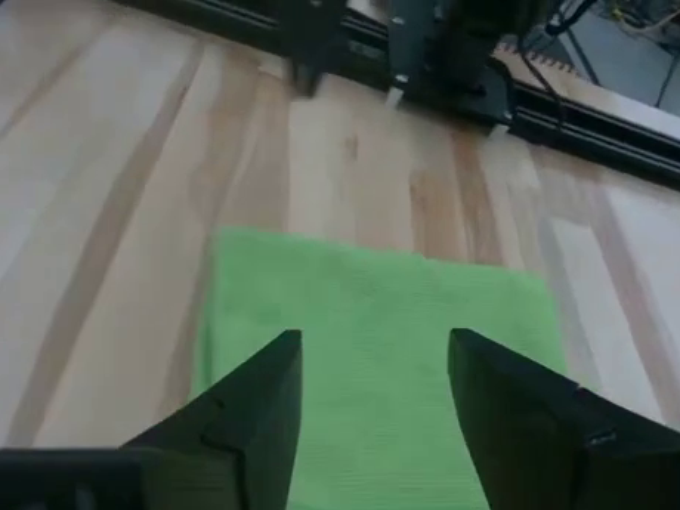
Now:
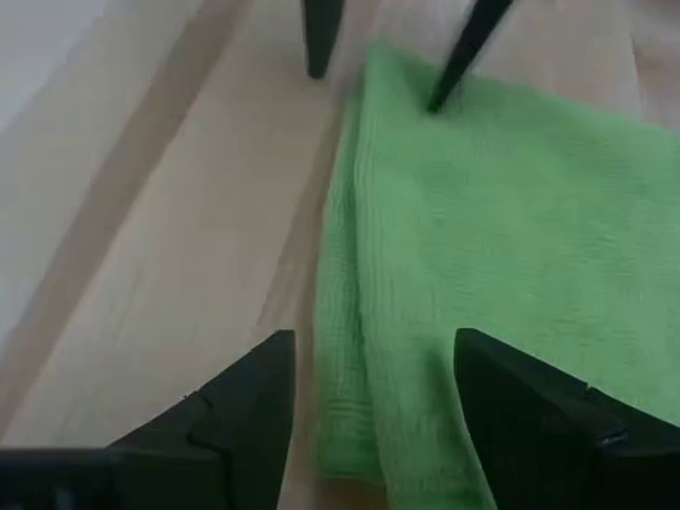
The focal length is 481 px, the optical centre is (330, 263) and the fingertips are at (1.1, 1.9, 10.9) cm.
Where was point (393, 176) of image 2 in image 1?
[234, 319]
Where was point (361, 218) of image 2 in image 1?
[214, 351]
